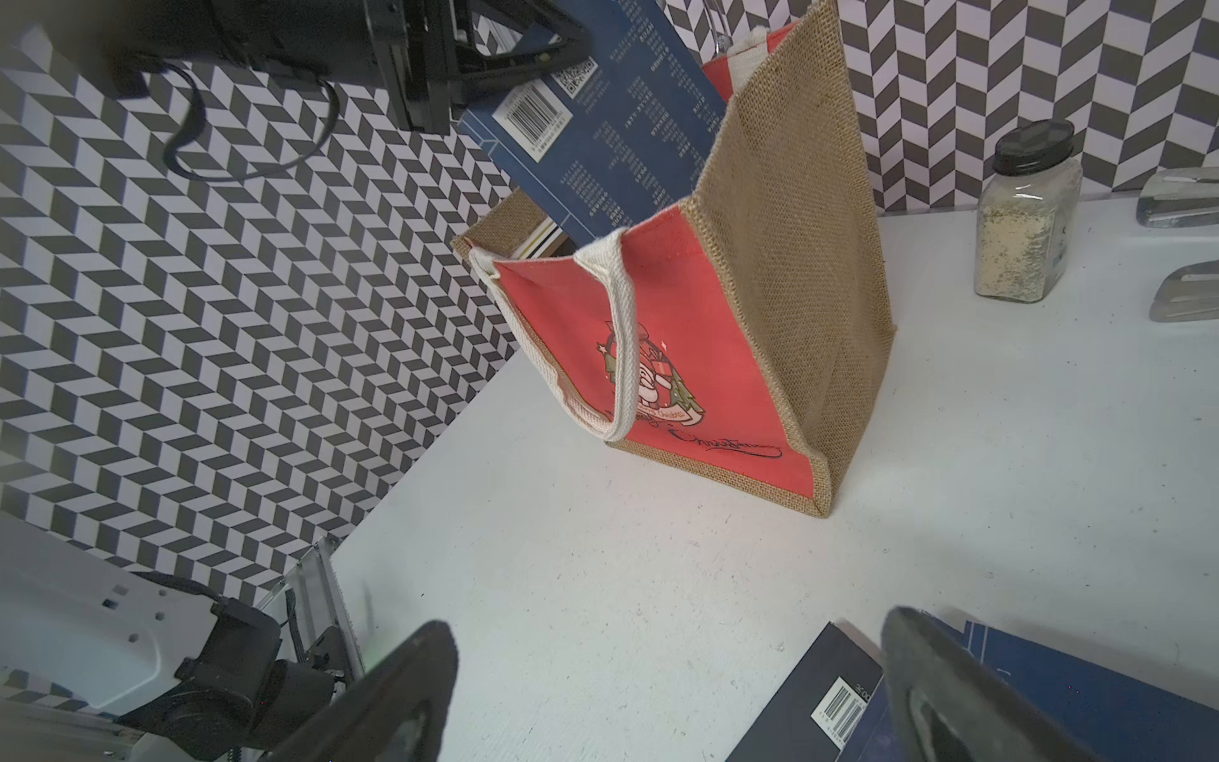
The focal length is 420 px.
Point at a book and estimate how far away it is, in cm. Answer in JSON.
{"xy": [599, 136], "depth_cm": 26.0}
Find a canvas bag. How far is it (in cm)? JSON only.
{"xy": [738, 292], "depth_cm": 19.6}
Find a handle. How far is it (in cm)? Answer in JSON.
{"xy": [599, 258], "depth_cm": 20.6}
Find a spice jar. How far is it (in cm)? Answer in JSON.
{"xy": [1030, 197], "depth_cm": 29.7}
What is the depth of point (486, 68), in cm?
21.8
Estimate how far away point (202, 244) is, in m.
0.496
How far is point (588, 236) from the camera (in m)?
0.268
